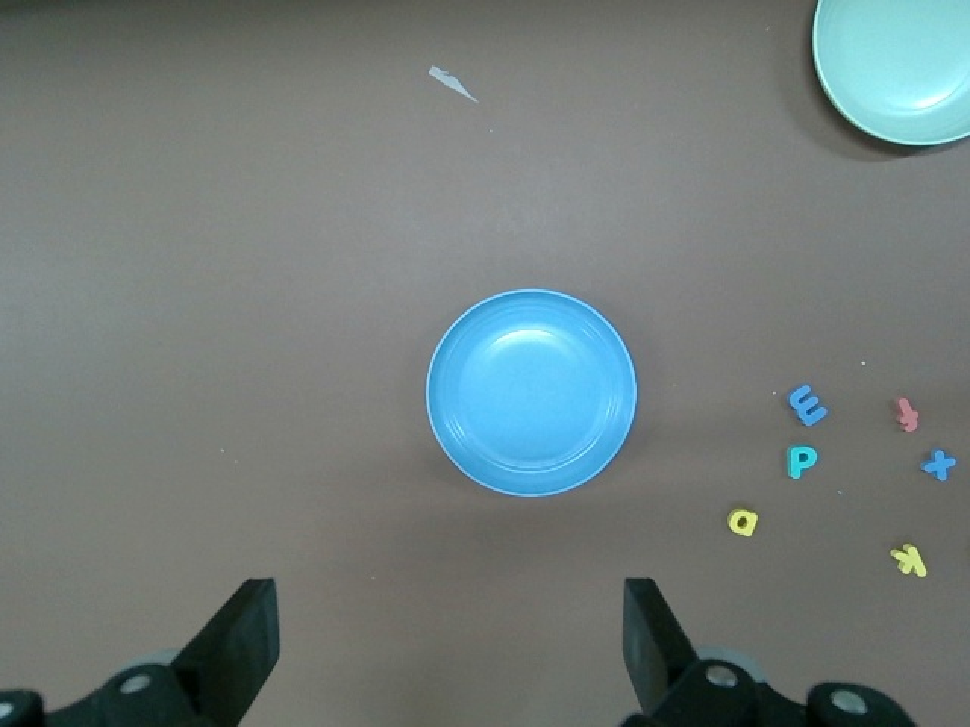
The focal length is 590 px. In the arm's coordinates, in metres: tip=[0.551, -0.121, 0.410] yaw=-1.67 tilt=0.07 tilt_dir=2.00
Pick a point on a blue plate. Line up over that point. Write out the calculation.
Blue plate: at (531, 374)
Going straight down, the gripper lands at: (504, 382)
Offset right in the image ≈ 0.025 m
Offset up in the image ≈ 0.008 m
Image right, in the arm's axes = (cos(yaw), sin(yaw)) = (cos(-1.67), sin(-1.67)) = (-0.099, -0.995)
Image up, in the arm's axes = (-sin(yaw), cos(yaw)) = (0.995, -0.099)
Move = offset right * image right + offset up * image up = 0.025 * (-0.099, -0.995) + 0.008 * (0.995, -0.099) = (0.005, -0.026) m
Goal = tip + move = (0.551, -0.121) + (0.005, -0.026) = (0.556, -0.147) m
Distance to move = sqrt(0.005^2 + (-0.026)^2) = 0.026 m
Lined up already (within 0.02 m)? 0.026 >= 0.02, so no
